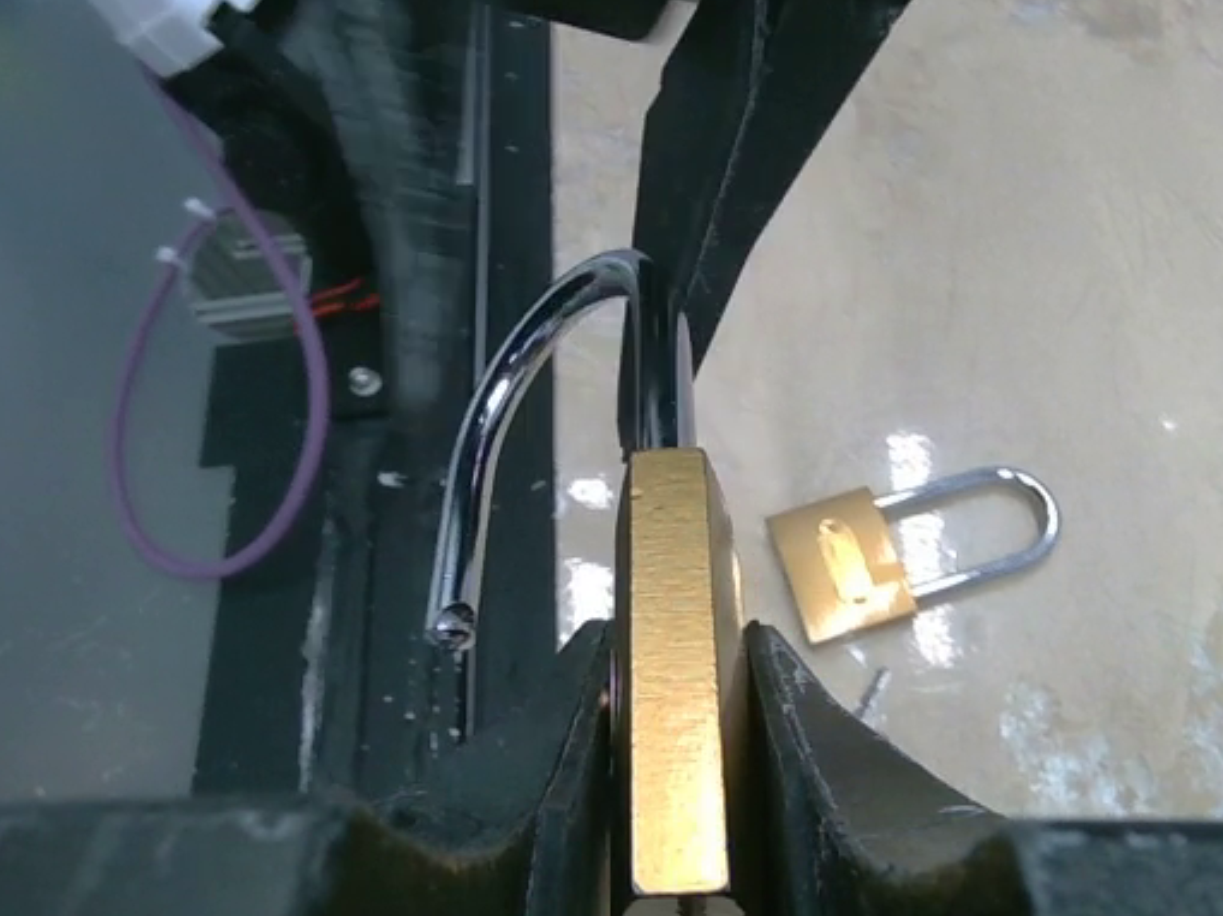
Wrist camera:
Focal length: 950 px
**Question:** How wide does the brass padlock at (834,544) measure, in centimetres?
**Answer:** 4.6 cm

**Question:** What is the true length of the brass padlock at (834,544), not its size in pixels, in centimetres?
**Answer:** 11.5 cm

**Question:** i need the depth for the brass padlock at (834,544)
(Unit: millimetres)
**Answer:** 379 mm

